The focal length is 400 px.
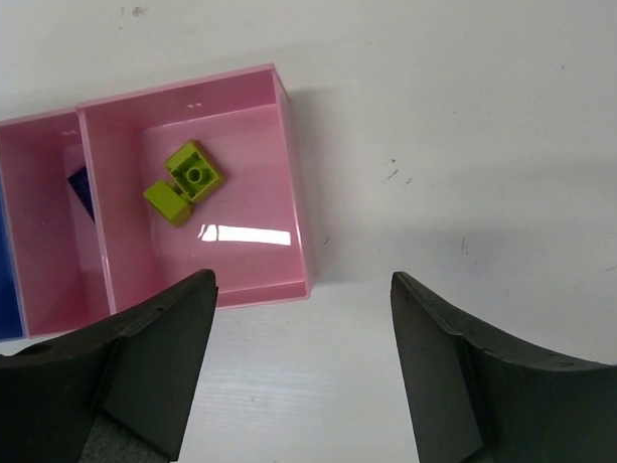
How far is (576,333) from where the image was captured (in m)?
0.33

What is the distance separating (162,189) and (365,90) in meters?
0.19

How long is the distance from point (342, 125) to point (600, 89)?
0.705ft

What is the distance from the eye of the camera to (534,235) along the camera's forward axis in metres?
0.33

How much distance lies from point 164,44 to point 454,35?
0.838 feet

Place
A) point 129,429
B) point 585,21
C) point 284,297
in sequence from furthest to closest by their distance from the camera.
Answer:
point 585,21 > point 284,297 > point 129,429

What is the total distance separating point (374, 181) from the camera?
1.119 feet

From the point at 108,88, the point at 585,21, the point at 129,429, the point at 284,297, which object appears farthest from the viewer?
the point at 108,88

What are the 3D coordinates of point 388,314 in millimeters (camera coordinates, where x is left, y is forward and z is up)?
(-70, 344, -73)

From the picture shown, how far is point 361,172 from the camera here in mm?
342

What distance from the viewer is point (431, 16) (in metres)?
0.33

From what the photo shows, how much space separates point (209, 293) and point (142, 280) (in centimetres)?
22.1

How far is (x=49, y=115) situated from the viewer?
11.56 inches

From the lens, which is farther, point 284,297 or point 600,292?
point 600,292

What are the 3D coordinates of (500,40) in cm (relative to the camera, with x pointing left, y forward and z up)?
(-16.2, 32.5, 16.0)

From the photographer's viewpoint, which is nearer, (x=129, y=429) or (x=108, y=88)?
(x=129, y=429)

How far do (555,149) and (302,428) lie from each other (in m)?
0.33

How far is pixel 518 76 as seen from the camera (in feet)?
1.06

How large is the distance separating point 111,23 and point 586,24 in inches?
16.27

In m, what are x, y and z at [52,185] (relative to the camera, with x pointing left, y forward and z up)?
(0.226, 0.351, 0.041)

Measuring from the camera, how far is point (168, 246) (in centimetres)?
36.1

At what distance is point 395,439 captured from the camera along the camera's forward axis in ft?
1.14

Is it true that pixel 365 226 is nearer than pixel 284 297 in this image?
No
